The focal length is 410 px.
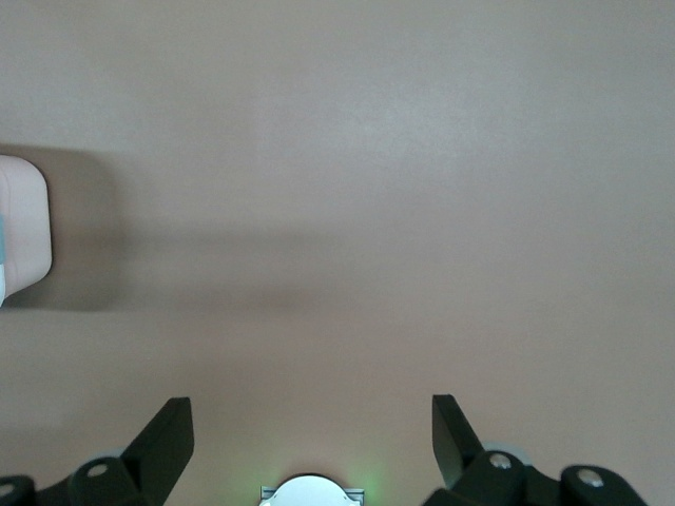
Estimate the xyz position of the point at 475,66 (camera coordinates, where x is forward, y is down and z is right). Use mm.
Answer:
(589, -273, 196)

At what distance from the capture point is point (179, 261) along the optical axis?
64.9cm

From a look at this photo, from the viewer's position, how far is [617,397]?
0.696 metres

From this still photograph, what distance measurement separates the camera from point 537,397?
697 mm

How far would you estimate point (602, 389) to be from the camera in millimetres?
693

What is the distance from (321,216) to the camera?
0.634m

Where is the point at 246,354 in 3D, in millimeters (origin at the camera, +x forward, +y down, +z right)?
(680, 167, -156)

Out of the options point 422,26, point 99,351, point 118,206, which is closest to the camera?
point 422,26

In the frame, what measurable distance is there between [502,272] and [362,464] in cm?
41.6

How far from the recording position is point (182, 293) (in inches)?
25.95

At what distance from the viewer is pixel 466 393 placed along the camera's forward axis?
69.5 cm

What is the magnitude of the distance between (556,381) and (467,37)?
57.0 centimetres

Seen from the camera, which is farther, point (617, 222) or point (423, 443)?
point (423, 443)

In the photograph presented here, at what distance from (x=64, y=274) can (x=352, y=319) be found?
18.55 inches

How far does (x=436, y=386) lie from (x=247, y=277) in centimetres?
36.5

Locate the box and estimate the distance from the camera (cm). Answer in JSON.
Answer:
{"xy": [21, 227], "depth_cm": 55.1}

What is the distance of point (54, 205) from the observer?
0.630m

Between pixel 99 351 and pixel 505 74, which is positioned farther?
pixel 99 351
